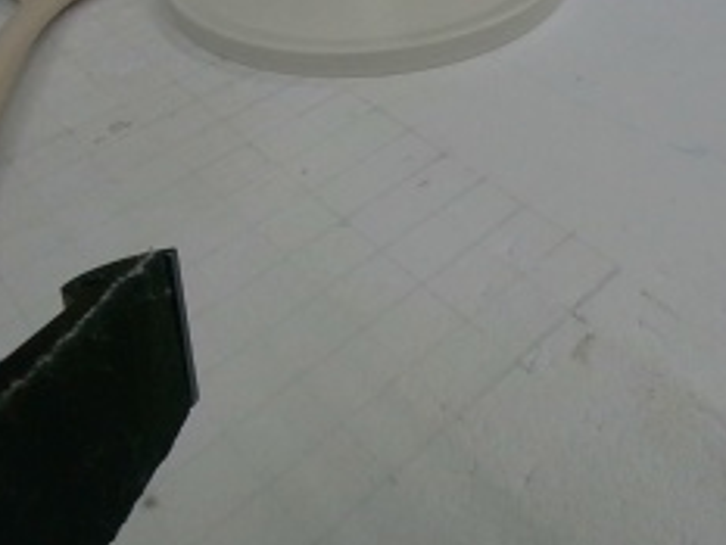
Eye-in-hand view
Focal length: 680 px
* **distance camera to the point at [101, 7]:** 14 in
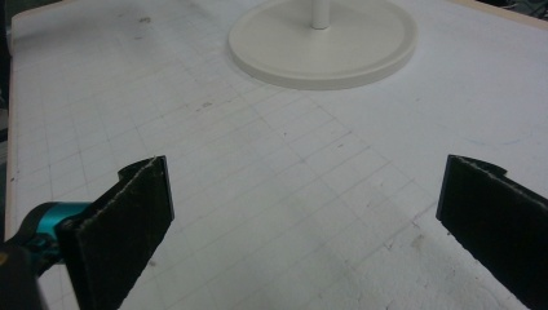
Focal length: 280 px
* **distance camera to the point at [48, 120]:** 10 in
